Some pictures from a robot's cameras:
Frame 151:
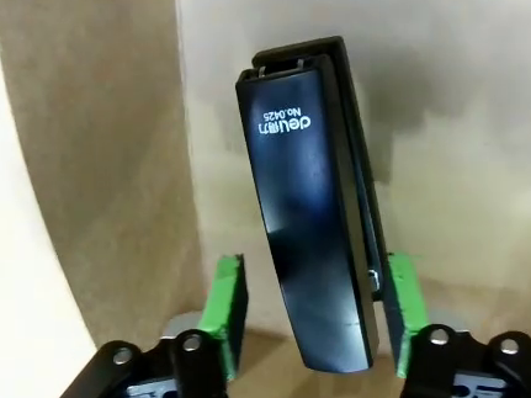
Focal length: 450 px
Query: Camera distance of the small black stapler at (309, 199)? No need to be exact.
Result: around 135 millimeters
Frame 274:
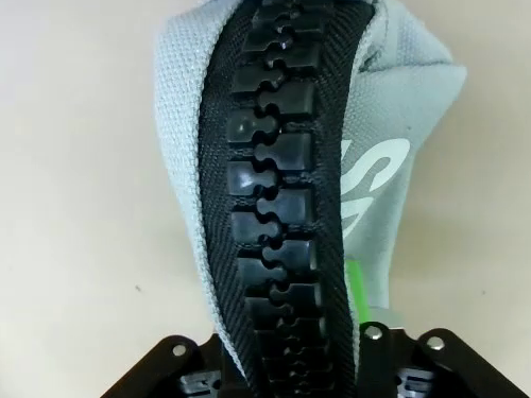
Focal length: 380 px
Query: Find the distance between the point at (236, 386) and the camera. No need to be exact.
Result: around 91 millimeters
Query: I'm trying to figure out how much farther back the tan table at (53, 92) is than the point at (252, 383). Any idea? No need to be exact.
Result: around 63 millimeters
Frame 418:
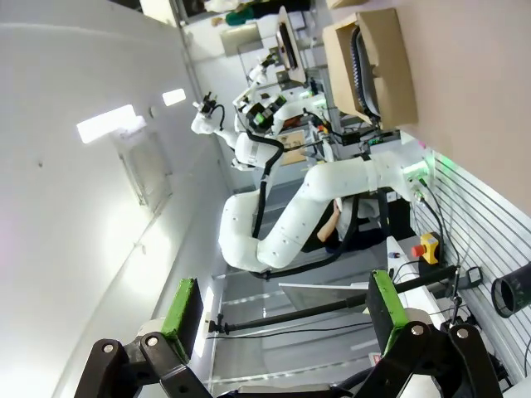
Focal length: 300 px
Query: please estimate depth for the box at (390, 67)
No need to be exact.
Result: around 508 millimeters
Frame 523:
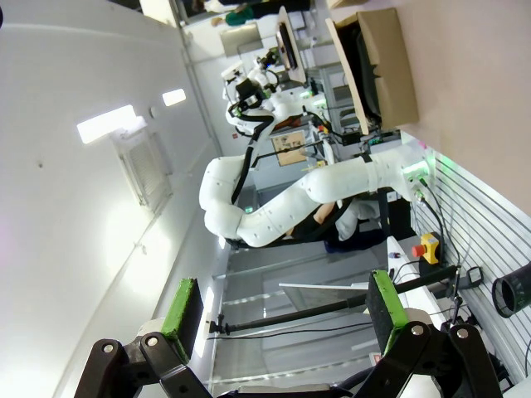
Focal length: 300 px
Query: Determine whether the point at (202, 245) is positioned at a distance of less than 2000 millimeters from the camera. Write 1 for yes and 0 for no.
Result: 0
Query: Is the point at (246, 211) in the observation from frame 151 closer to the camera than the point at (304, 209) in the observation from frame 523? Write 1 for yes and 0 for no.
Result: 1
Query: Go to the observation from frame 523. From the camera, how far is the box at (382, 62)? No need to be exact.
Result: around 502 millimeters
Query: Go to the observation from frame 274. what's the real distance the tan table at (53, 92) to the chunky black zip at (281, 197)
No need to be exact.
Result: around 133 millimeters
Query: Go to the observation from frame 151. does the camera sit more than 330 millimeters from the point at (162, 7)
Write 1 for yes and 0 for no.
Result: 0
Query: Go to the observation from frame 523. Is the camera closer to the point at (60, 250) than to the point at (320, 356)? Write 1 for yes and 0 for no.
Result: 1
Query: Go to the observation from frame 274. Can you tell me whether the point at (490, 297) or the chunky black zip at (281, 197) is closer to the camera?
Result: the chunky black zip at (281, 197)
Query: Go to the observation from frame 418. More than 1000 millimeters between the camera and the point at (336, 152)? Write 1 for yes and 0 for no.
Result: 1
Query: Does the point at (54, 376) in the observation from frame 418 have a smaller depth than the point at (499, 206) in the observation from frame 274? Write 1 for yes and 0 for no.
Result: 0
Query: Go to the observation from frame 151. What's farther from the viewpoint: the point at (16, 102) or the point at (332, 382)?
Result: the point at (332, 382)
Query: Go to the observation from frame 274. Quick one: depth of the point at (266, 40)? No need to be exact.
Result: around 65 millimeters
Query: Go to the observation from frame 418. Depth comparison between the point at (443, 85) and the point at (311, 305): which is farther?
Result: the point at (311, 305)
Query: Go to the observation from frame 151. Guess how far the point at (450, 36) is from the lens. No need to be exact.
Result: around 133 millimeters
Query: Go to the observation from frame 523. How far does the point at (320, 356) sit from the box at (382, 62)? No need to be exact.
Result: around 3341 millimeters
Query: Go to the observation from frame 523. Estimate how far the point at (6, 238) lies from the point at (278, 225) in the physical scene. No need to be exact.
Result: around 1488 millimeters
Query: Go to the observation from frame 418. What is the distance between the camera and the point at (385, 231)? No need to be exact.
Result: around 2390 millimeters
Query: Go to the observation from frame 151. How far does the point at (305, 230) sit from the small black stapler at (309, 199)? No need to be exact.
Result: around 11 millimeters
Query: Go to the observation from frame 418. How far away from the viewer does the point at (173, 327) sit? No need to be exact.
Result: around 116 millimeters
